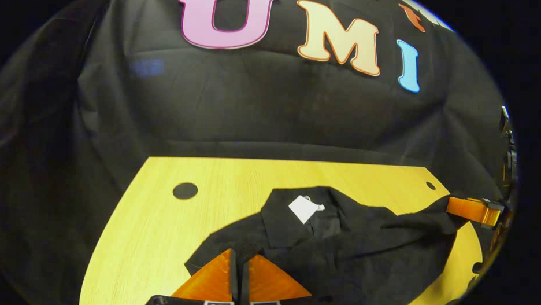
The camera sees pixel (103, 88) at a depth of 39.4 cm.
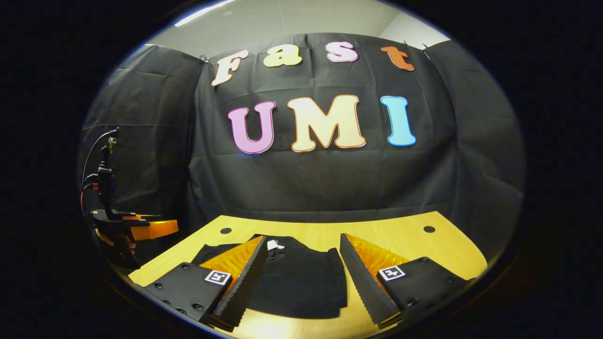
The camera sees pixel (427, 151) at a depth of 58.3 cm.
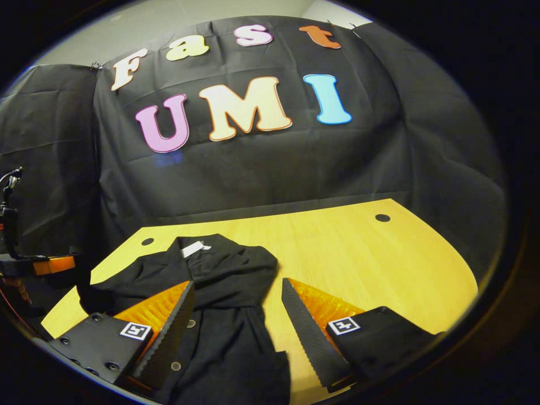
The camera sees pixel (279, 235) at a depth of 51.9 cm.
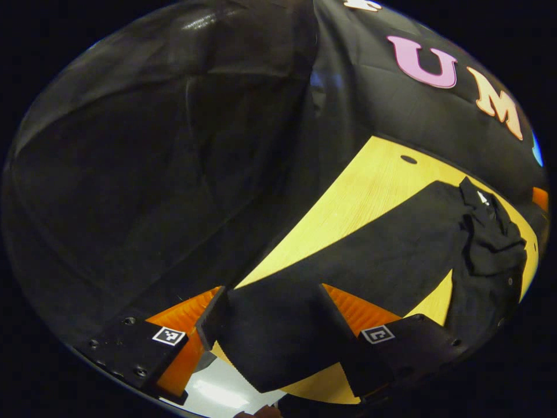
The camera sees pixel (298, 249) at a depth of 18.9 cm.
